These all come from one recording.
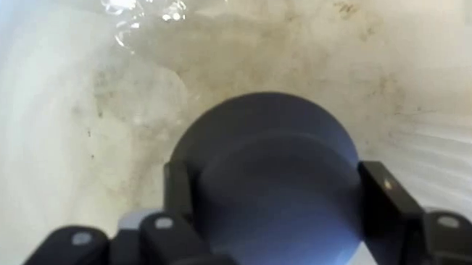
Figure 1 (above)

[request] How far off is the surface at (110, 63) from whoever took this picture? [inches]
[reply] 10.4in
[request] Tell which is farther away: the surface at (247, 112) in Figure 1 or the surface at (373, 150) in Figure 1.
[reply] the surface at (373, 150) in Figure 1
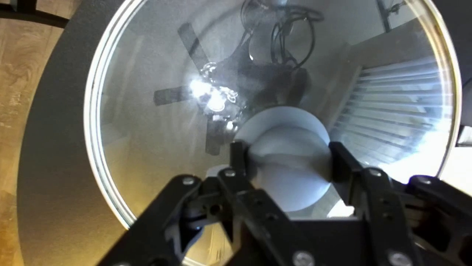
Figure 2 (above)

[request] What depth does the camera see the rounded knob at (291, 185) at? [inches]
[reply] 5.8in
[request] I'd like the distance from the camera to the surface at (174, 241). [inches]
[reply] 3.7in
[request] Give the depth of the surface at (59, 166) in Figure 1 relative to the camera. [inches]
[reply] 10.8in
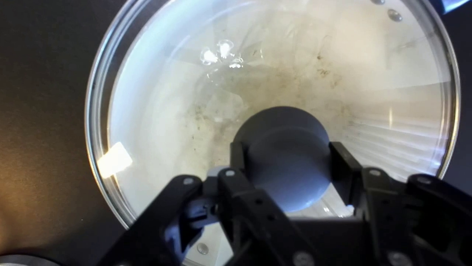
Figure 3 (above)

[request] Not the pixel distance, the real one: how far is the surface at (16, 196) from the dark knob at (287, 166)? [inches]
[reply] 12.6in
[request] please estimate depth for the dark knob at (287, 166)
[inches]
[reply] 6.1in
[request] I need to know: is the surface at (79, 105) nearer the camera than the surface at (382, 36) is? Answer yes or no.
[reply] no
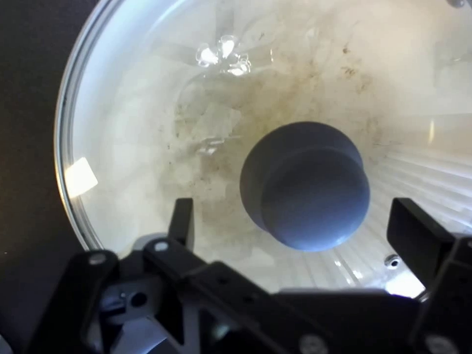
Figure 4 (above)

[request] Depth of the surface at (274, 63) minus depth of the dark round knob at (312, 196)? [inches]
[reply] 3.9in
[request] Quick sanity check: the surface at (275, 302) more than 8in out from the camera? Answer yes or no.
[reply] no
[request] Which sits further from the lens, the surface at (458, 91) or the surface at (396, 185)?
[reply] the surface at (396, 185)
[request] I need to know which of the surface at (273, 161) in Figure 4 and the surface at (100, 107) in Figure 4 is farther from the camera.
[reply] the surface at (100, 107) in Figure 4
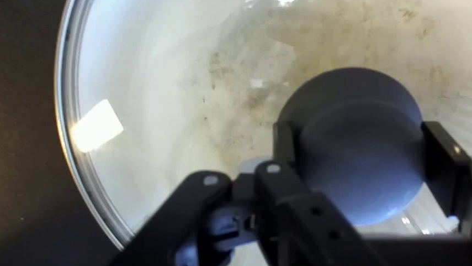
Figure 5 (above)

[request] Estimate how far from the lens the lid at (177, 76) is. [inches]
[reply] 10.5in
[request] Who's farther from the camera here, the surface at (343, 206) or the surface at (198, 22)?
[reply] the surface at (198, 22)
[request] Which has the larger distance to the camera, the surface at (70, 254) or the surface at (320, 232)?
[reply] the surface at (70, 254)
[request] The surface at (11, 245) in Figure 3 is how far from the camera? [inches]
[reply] 12.7in
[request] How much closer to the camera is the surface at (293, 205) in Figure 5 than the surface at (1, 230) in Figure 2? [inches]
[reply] 48.9in
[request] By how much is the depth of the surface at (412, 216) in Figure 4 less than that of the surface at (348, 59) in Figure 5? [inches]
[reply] 4.4in
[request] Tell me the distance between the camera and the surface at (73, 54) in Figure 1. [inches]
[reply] 10.2in
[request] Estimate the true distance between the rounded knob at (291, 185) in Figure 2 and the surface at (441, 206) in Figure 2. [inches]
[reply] 2.6in
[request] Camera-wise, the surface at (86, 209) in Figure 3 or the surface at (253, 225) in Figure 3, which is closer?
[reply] the surface at (253, 225) in Figure 3
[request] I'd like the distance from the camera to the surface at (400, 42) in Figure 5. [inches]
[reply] 9.7in
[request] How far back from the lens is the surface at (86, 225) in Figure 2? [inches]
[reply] 15.2in
